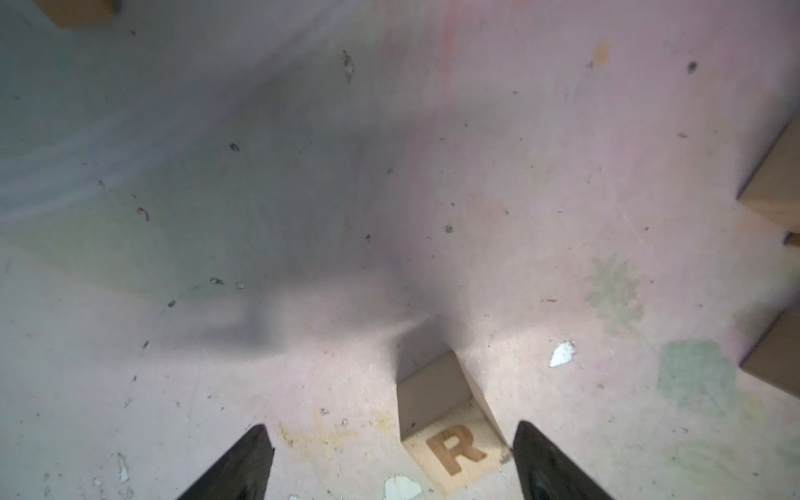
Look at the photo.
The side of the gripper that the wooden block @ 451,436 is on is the right.
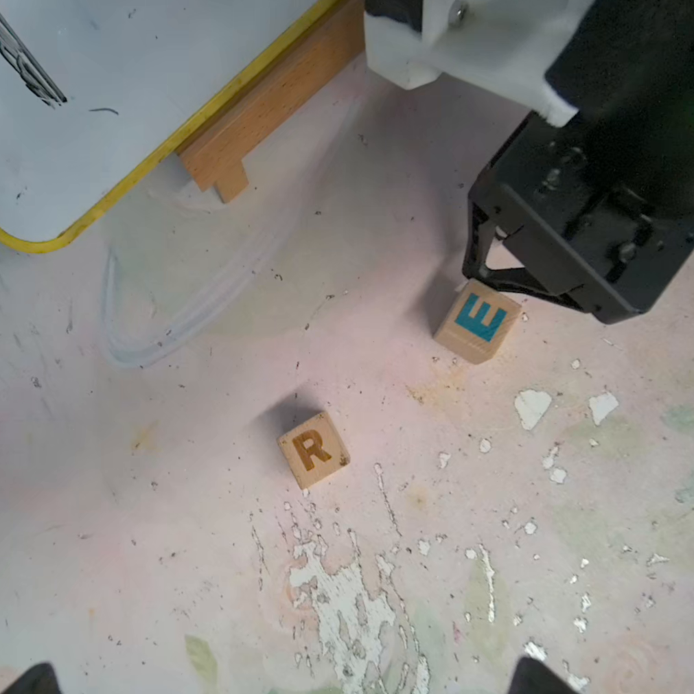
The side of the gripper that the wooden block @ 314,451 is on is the right.
